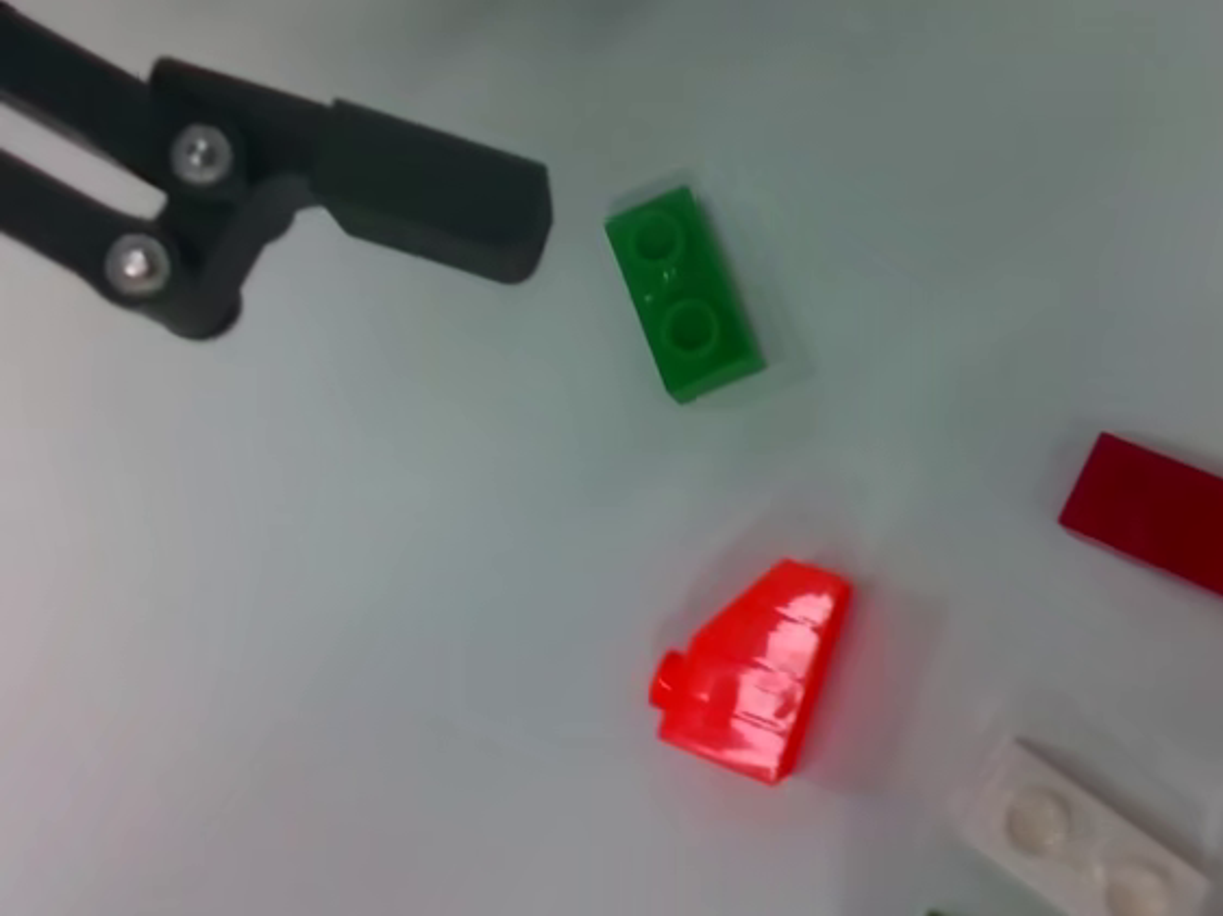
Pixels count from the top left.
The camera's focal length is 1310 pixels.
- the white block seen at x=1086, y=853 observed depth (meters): 0.19
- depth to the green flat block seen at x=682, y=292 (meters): 0.21
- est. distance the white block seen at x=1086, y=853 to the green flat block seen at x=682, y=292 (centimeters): 10
